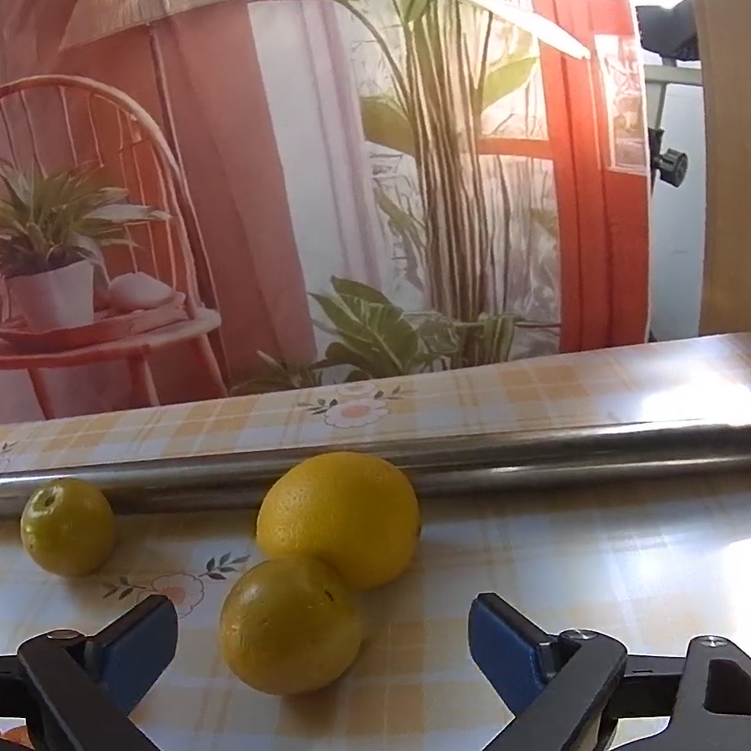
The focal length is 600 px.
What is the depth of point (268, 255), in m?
0.645
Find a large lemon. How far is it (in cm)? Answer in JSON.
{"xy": [339, 518], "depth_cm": 20.8}
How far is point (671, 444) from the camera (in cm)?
24.1
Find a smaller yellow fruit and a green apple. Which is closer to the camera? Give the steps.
Smaller yellow fruit: pixel (291, 625), depth ~ 17.7 cm
Green apple: pixel (67, 526), depth ~ 25.5 cm
Depths: 17.7 < 25.5
Answer: smaller yellow fruit
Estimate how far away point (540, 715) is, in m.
0.070
